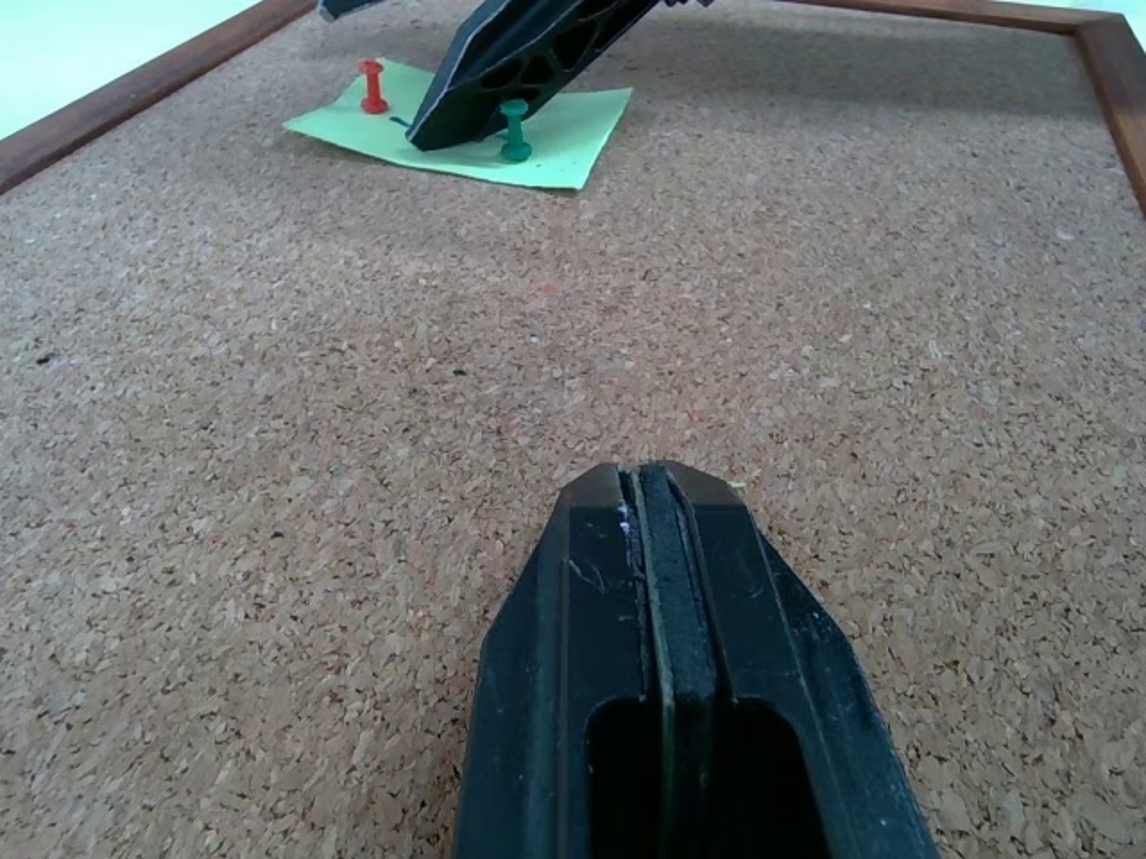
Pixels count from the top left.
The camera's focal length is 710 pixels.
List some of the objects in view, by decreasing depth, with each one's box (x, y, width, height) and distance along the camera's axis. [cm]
- red push pin: [360, 59, 29, 56]; 19.0 cm
- green paper note: [285, 59, 345, 131]; 18.9 cm
- green push pin: [500, 98, 32, 65]; 18.0 cm
- cork board: [0, 0, 1146, 859]; 12.2 cm

